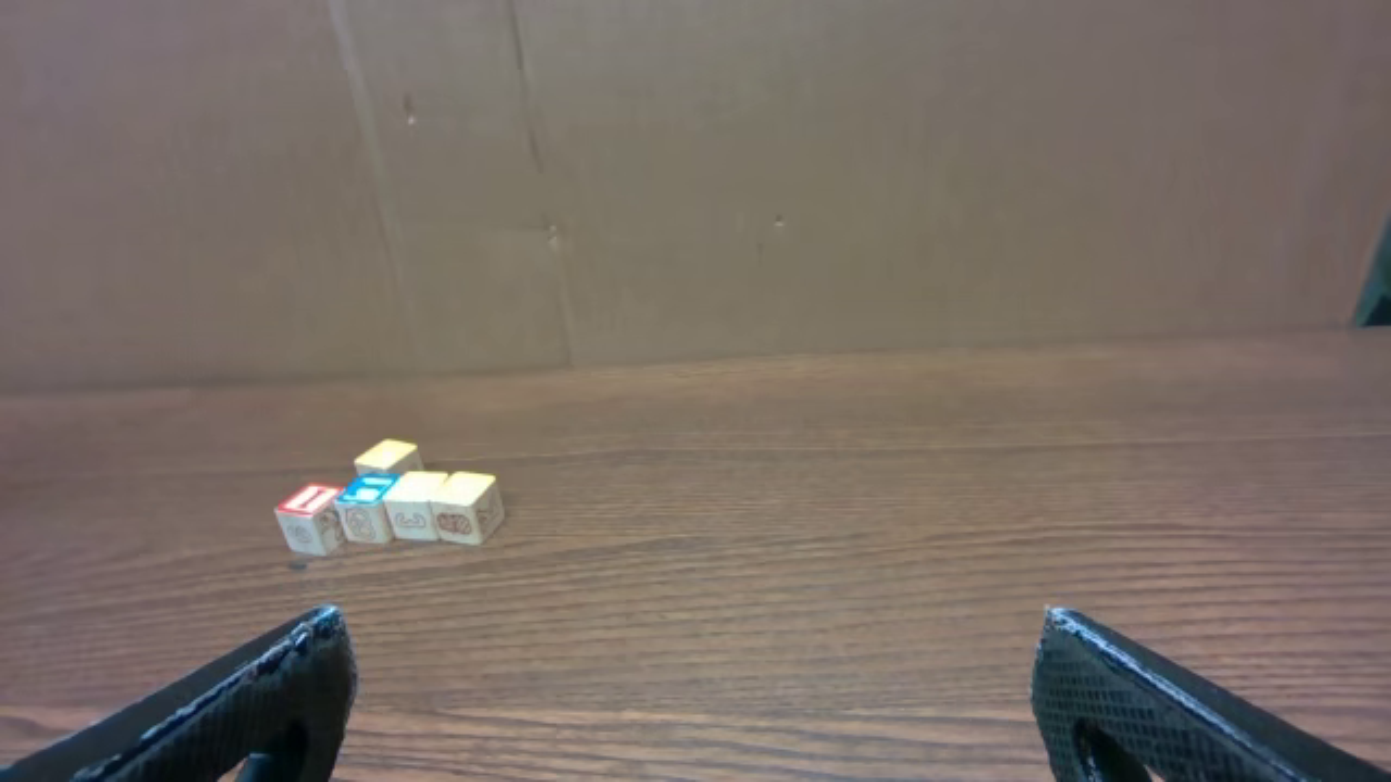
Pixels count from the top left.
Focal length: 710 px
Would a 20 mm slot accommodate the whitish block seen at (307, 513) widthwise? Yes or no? No.
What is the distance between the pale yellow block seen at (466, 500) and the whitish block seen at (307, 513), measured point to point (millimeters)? 95 mm.
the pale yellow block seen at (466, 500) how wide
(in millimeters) 40 mm.
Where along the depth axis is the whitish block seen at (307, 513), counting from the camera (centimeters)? 41.3 cm.
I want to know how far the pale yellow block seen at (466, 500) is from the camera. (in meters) 0.413 m.
